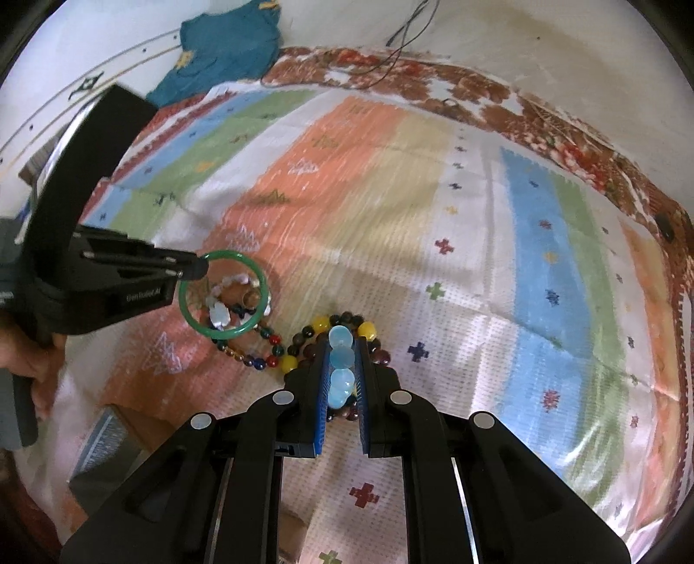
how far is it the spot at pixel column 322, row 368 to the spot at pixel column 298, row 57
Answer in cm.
It comes to 87.5 centimetres.
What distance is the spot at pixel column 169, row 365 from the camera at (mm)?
I'd estimate 178 millimetres.
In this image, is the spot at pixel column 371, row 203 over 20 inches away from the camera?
nope
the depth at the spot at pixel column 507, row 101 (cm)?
Depth: 47.3 centimetres.
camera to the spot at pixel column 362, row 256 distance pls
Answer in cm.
24.0 centimetres or so.
